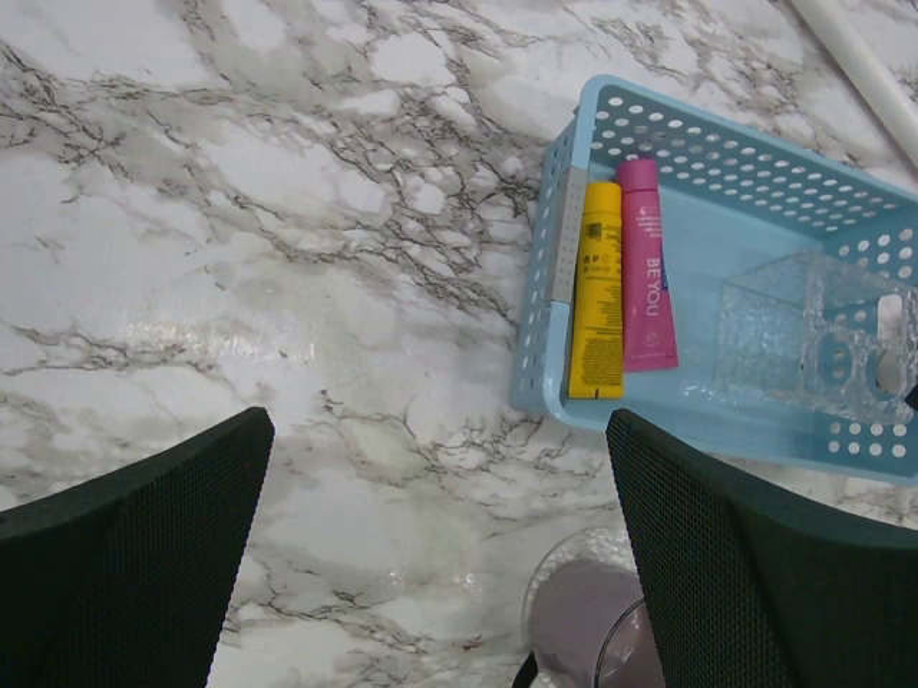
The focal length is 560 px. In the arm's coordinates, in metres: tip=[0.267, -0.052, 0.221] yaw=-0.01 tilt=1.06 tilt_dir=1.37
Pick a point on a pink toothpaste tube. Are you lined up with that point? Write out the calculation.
Pink toothpaste tube: at (649, 307)
Going straight down, the gripper lands at: (344, 430)
Offset right in the image ~ 0.208 m
Offset up in the image ~ 0.088 m
Image right, in the arm's axes = (cos(yaw), sin(yaw)) = (cos(-0.01), sin(-0.01)) = (1.000, -0.010)
Image up, in the arm's axes = (-sin(yaw), cos(yaw)) = (0.010, 1.000)
Move = offset right * image right + offset up * image up = 0.208 * (1.000, -0.010) + 0.088 * (0.010, 1.000) = (0.209, 0.086) m
Goal = tip + move = (0.267, -0.052) + (0.209, 0.086) = (0.476, 0.034) m
Distance to move = sqrt(0.209**2 + 0.086**2) = 0.226 m
Lined up (within 0.02 m)? 0.226 >= 0.02, so no
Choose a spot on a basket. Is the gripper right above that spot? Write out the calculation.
Basket: at (750, 199)
Going straight down, the gripper lands at: (344, 430)
Offset right in the image ~ 0.303 m
Offset up in the image ~ 0.180 m
Image right, in the arm's axes = (cos(yaw), sin(yaw)) = (cos(-0.01), sin(-0.01)) = (1.000, -0.010)
Image up, in the arm's axes = (-sin(yaw), cos(yaw)) = (0.010, 1.000)
Move = offset right * image right + offset up * image up = 0.303 * (1.000, -0.010) + 0.180 * (0.010, 1.000) = (0.305, 0.177) m
Goal = tip + move = (0.267, -0.052) + (0.305, 0.177) = (0.572, 0.125) m
Distance to move = sqrt(0.305**2 + 0.177**2) = 0.353 m
Lined up (within 0.02 m)? 0.353 >= 0.02, so no
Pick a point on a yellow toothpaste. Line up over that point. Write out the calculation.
Yellow toothpaste: at (597, 343)
Going straight down, the gripper lands at: (344, 430)
Offset right in the image ~ 0.165 m
Offset up in the image ~ 0.060 m
Image right, in the arm's axes = (cos(yaw), sin(yaw)) = (cos(-0.01), sin(-0.01)) = (1.000, -0.010)
Image up, in the arm's axes = (-sin(yaw), cos(yaw)) = (0.010, 1.000)
Move = offset right * image right + offset up * image up = 0.165 * (1.000, -0.010) + 0.060 * (0.010, 1.000) = (0.166, 0.058) m
Goal = tip + move = (0.267, -0.052) + (0.166, 0.058) = (0.433, 0.006) m
Distance to move = sqrt(0.166**2 + 0.058**2) = 0.176 m
Already lined up (within 0.02 m)? 0.176 >= 0.02, so no
